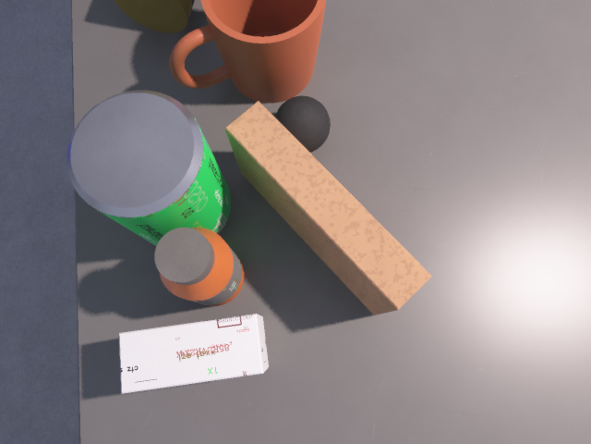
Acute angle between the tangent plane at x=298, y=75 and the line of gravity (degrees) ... 5
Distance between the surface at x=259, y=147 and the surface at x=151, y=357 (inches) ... 5.6
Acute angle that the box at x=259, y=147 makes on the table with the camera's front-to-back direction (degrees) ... 41
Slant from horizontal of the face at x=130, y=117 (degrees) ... 0
